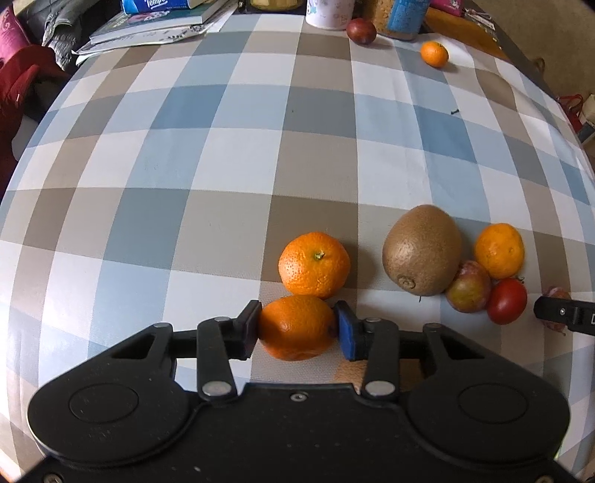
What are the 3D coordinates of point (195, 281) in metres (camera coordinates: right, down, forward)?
(-0.072, 0.027, 0.179)

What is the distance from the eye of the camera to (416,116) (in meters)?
0.245

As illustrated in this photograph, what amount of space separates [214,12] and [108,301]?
1.406 feet

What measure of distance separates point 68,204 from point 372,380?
0.281 m

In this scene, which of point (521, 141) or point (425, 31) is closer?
point (521, 141)

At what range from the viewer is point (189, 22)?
0.290 metres

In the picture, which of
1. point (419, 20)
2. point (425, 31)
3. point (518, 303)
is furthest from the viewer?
point (425, 31)

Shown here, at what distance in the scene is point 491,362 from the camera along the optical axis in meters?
0.062

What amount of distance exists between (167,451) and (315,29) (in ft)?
1.400

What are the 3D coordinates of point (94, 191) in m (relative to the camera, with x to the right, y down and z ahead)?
(-0.187, -0.046, 0.199)

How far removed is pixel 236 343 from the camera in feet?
0.342

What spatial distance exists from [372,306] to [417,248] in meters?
0.053

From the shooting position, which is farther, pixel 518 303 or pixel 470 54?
pixel 470 54

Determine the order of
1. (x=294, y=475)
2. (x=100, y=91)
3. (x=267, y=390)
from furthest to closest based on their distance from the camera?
(x=100, y=91) → (x=267, y=390) → (x=294, y=475)

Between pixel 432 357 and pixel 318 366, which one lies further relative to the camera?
pixel 318 366

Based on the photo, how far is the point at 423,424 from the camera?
0.148 ft

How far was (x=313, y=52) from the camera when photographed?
0.900ft

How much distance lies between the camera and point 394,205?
0.207 metres

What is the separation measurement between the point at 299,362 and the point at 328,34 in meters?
0.380

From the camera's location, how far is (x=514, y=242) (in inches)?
6.37

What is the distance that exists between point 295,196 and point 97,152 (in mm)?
208

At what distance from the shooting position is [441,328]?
9.1 centimetres

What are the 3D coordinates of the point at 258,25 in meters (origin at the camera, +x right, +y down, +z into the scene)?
(-0.058, -0.303, 0.297)
